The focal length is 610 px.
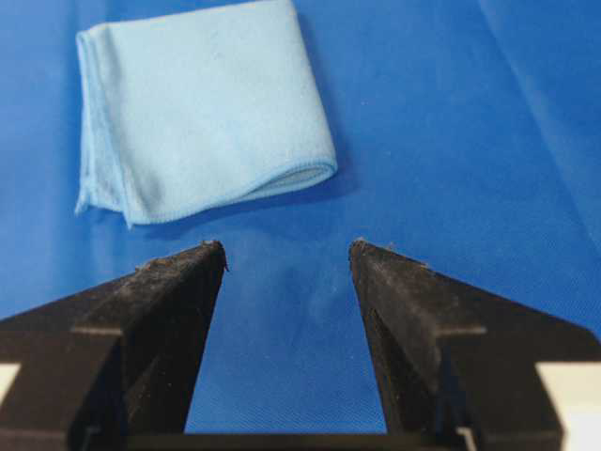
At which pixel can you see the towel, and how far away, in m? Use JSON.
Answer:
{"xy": [203, 108], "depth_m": 0.374}

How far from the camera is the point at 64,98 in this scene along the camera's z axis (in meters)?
0.403

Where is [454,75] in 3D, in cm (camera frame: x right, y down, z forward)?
(10.1, -10.1, 38.9)

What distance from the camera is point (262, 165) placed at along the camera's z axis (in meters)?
0.348

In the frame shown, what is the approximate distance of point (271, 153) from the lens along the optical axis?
13.79 inches

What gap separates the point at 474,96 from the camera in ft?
1.247

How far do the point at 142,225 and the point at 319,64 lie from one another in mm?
157

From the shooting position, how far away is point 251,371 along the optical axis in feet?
1.003

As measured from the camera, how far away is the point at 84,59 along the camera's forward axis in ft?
1.297

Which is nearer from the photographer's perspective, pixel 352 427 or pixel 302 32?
pixel 352 427

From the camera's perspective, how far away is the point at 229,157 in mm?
356

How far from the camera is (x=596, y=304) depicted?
1.015ft

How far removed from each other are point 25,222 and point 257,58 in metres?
0.172

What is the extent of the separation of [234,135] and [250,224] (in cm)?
5.6

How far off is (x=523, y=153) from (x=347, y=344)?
0.156 m

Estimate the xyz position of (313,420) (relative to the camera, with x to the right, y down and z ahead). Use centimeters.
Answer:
(0.8, 8.9, 29.2)
